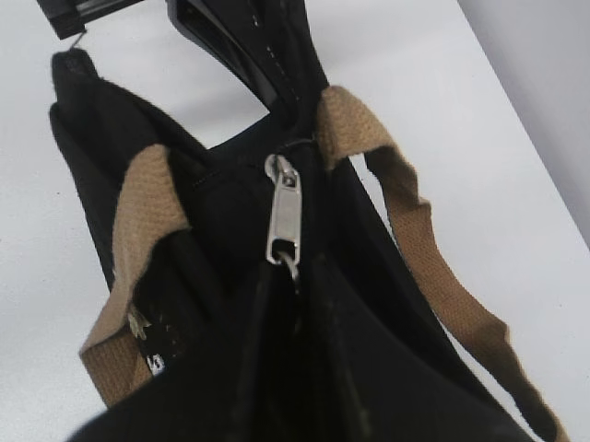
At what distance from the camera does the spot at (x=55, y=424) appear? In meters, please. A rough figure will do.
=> Approximately 0.27 meters.
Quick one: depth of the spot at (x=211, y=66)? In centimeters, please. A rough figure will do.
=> Approximately 35 centimeters.
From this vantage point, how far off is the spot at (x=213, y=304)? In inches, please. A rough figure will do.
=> Approximately 5 inches.
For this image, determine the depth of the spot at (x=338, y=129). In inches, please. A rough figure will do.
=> Approximately 6 inches.
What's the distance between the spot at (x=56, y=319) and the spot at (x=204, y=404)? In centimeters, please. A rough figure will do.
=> Approximately 26 centimeters.
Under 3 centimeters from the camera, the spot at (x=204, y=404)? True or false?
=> False.
